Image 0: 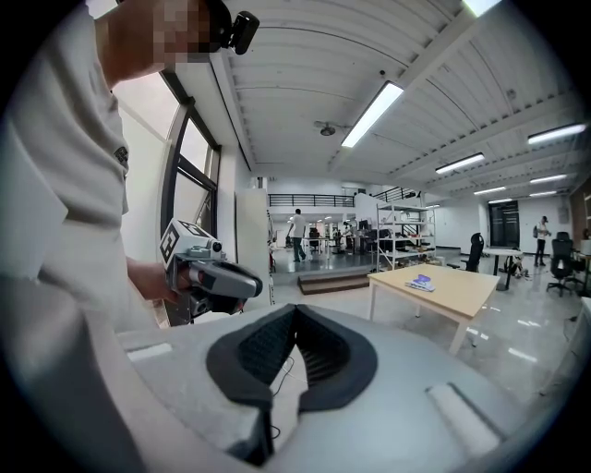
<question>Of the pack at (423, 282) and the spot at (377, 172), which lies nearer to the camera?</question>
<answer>the pack at (423, 282)</answer>
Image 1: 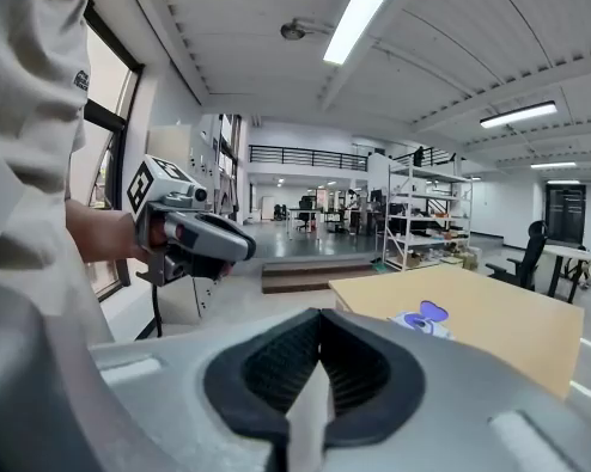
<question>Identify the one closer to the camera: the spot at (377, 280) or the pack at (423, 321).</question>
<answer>the pack at (423, 321)</answer>
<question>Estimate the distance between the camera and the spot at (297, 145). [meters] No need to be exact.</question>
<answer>4.8 metres</answer>
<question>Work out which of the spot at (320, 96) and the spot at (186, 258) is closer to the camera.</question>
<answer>the spot at (186, 258)</answer>
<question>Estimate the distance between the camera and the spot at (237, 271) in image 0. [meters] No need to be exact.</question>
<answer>0.2 metres</answer>
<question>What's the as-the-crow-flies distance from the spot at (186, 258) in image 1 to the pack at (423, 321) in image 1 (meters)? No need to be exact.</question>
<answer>0.7 metres</answer>
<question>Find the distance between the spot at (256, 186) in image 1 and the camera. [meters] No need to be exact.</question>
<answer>5.3 metres</answer>
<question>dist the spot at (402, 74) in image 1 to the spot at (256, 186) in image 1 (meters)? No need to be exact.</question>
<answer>4.6 metres</answer>
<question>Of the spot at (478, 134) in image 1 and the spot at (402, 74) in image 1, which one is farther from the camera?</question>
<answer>the spot at (478, 134) in image 1</answer>
